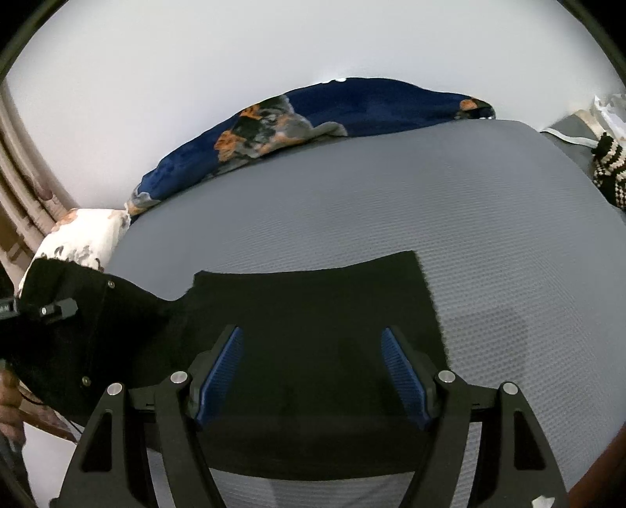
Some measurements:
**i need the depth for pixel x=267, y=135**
Approximately 446 mm.

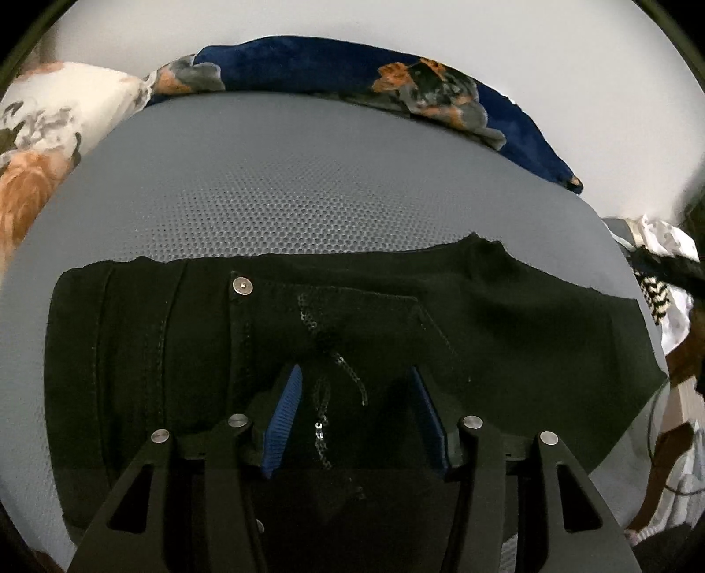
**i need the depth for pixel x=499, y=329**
Approximately 164 mm.

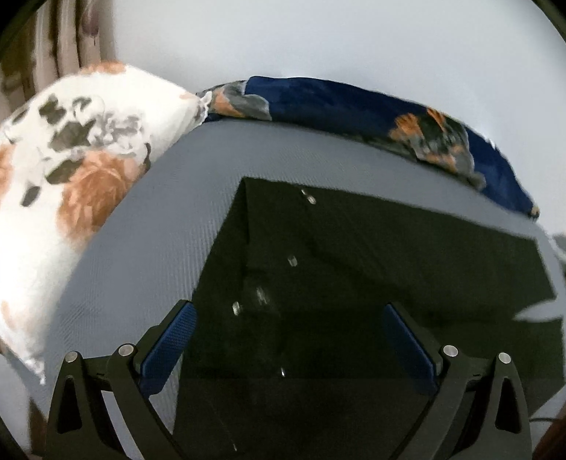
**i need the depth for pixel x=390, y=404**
Approximately 127 mm.

